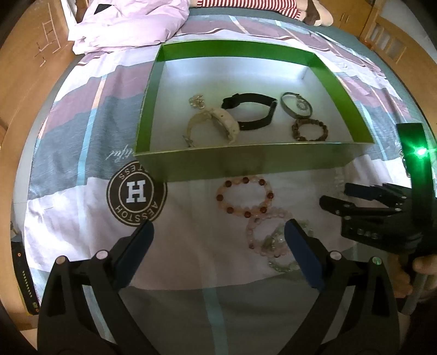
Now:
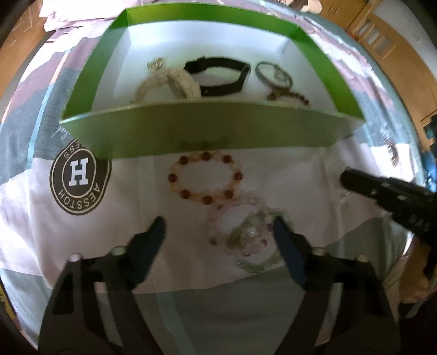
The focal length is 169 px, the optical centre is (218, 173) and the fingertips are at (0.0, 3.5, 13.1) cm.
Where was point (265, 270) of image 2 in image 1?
[291, 270]
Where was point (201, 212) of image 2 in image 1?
[242, 223]
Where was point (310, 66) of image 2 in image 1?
[326, 92]
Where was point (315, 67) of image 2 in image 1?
[331, 93]
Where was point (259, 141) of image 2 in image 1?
[286, 167]
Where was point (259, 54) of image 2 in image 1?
[282, 83]
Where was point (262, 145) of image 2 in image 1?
[289, 169]
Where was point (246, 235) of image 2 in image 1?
[276, 241]
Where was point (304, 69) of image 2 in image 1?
[321, 94]
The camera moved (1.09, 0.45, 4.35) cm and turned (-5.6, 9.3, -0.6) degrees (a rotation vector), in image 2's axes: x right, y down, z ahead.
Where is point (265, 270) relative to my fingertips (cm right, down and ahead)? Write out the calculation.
In image 1: (291, 270)
Lens distortion: too large to triangulate
Estimated depth ≈ 13.5 cm
Right of the camera ≈ 4.5 cm
Down from the camera ≈ 9.1 cm
Offset = (right, down, depth) − fingertips = (4.5, 9.1, 13.5) − (0.0, 3.5, 13.1) = (4.5, 5.6, 0.4) cm
Between the fingers? no
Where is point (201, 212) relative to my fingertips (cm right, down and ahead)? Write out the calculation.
In image 1: (242, 223)
Lens distortion: too large to triangulate
Estimated depth ≈ 14.0 cm
Right of the camera = (x − centre x) × depth / focal length = (201 − 218) × 14.0 / 169 = -1.4 cm
Down from the camera = (y − centre y) × depth / focal length = (212 − 173) × 14.0 / 169 = 3.2 cm
Offset = (right, down, depth) − fingertips = (-1.4, 3.2, 14.0) − (0.0, 3.5, 13.1) = (-1.4, -0.3, 0.9) cm
Between the fingers? maybe
